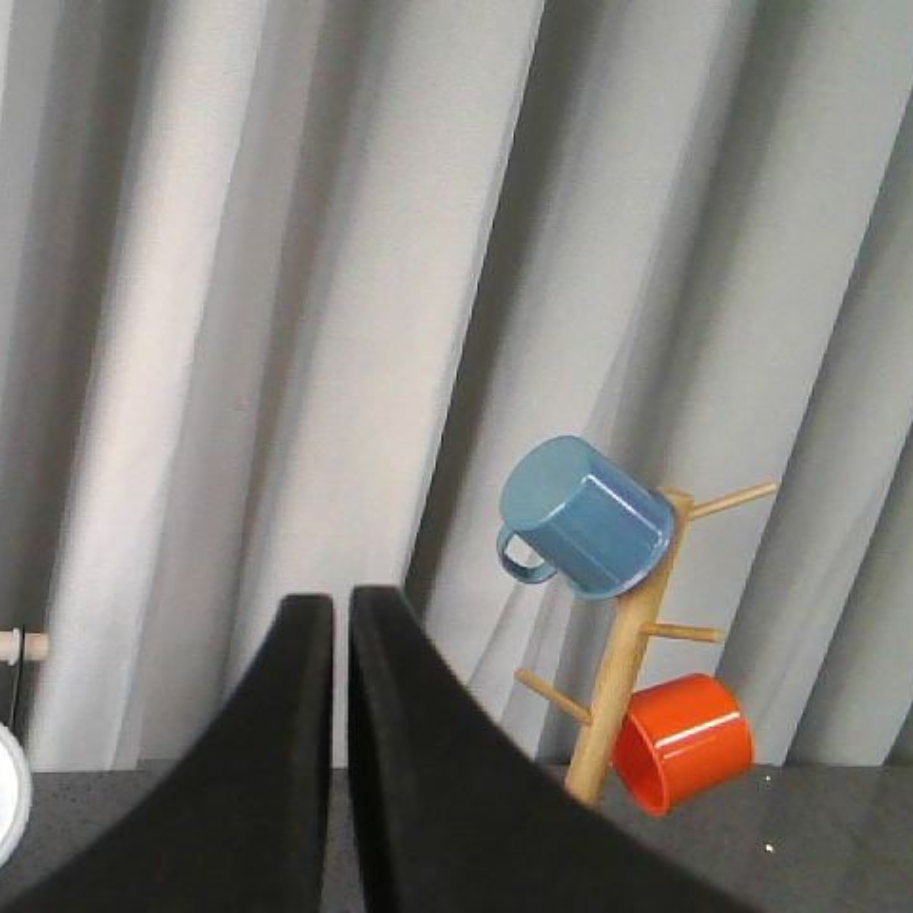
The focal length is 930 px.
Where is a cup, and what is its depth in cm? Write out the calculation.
Position in the image: (594, 524)
Opposite edges: (507, 479), (644, 575)
Size in pixels = √((644 - 507)² + (575 - 479)²) = 167 px
Real size ≈ 9.5 cm
Depth = focal length · real size / size in pixels = 930 · 9.5 / 167 = 52.9 cm
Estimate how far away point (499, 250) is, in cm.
64.2
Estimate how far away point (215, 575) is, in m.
0.63
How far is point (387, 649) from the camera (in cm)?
9.5
